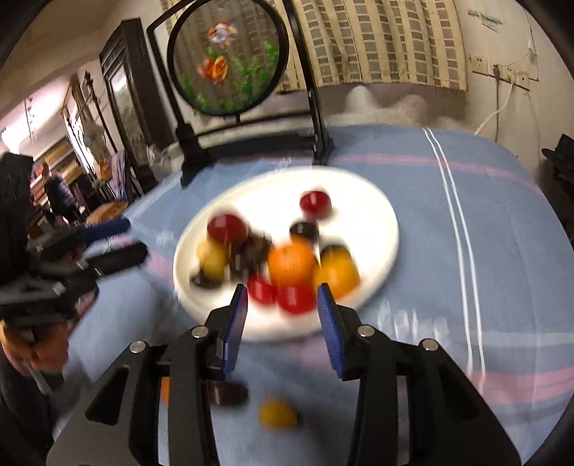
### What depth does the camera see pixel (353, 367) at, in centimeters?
6.3

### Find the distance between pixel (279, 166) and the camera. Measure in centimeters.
42.9

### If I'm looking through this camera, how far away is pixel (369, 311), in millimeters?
168

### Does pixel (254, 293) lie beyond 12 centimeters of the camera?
Yep

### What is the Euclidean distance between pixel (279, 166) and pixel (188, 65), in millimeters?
323

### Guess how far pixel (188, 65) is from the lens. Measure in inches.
13.6

